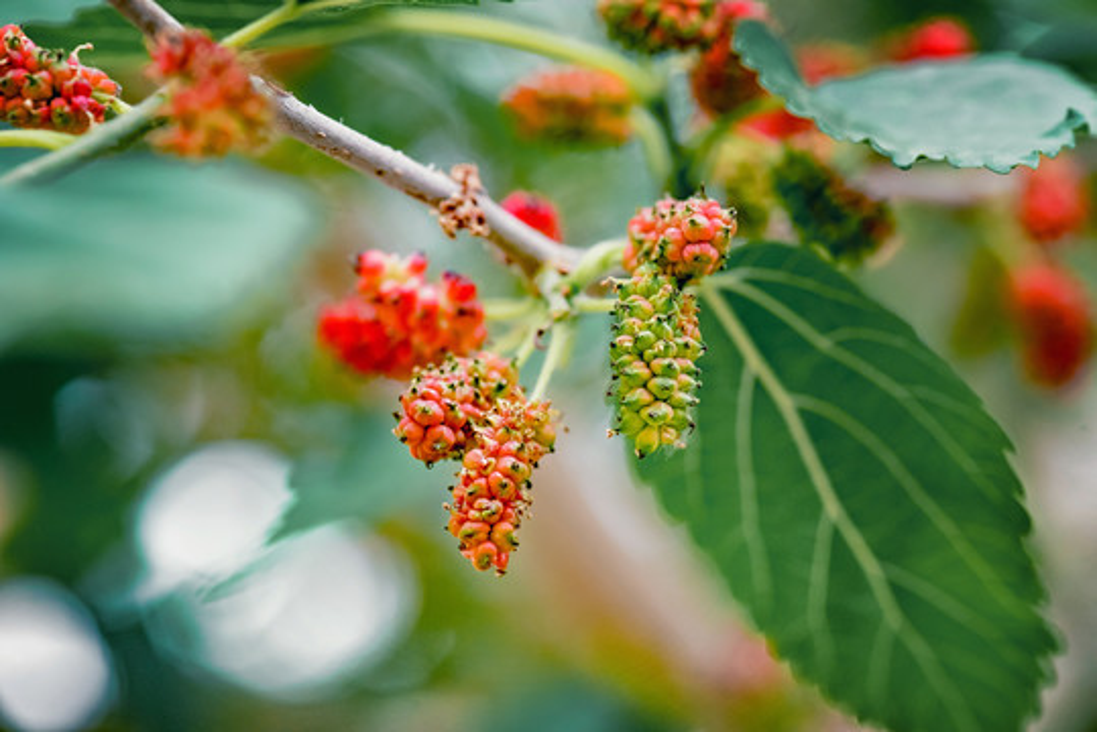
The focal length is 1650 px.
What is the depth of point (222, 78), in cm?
17.4
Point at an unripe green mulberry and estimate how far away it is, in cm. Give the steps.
Position in the image: (654, 360)
Opposite edges: (654, 265), (656, 450)
Apparent size = √((656 - 654)² + (450 - 265)²) = 185 px
True size ≈ 2.2 cm
Depth = focal length · true size / apparent size = 1650 · 2.2 / 185 = 19.6 cm
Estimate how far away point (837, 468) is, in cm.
26.3
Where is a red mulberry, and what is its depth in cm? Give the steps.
Position in the image: (499, 480)
Opposite edges: (473, 564), (524, 401)
Apparent size = √((524 - 473)² + (564 - 401)²) = 171 px
True size ≈ 2.1 cm
Depth = focal length · true size / apparent size = 1650 · 2.1 / 171 = 20.3 cm
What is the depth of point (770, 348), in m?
0.265
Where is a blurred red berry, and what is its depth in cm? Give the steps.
Position in the image: (401, 318)
Opposite edges: (318, 326), (483, 310)
Apparent size = √((483 - 318)² + (326 - 310)²) = 166 px
True size ≈ 2.3 cm
Depth = focal length · true size / apparent size = 1650 · 2.3 / 166 = 22.9 cm
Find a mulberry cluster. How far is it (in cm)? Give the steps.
Position in the image: (481, 446)
Opposite edges: (456, 356), (505, 568)
Apparent size = √((505 - 456)² + (568 - 356)²) = 218 px
True size ≈ 2.7 cm
Depth = focal length · true size / apparent size = 1650 · 2.7 / 218 = 20.4 cm
